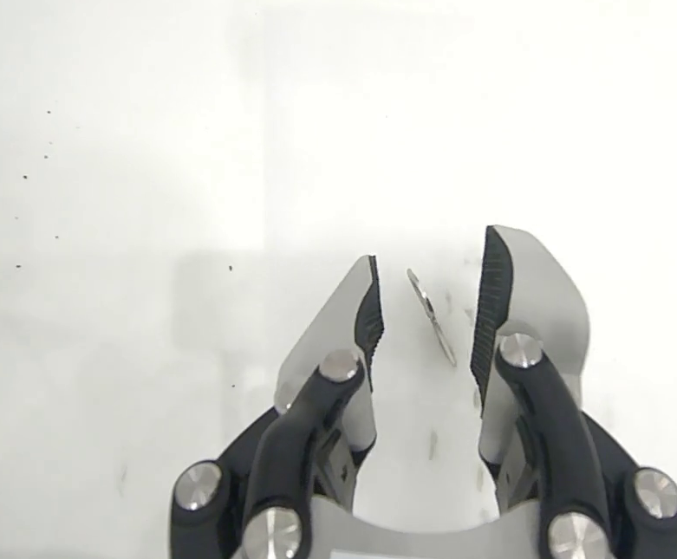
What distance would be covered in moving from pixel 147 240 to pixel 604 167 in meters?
0.171

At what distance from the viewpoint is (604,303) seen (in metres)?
0.142

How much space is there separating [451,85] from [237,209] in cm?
9.1

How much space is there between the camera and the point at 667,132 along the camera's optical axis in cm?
14.0

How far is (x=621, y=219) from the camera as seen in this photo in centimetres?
14.2

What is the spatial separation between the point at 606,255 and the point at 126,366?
0.590 ft

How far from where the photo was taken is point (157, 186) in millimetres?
156

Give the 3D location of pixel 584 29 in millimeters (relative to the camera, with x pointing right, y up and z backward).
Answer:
(97, 99, -143)

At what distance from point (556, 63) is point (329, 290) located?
0.123 metres

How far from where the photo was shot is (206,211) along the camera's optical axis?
0.155m

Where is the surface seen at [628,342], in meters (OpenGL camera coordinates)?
(0.110, -0.024, -0.141)

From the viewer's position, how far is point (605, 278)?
14.2 cm

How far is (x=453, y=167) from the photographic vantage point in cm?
14.6

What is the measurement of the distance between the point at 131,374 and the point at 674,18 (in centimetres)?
25.2

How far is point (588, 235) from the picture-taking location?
14.2cm

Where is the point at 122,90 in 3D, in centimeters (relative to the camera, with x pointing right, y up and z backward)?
(-7.8, 6.9, -15.8)

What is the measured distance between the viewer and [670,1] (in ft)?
0.461

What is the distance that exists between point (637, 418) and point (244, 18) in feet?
0.693
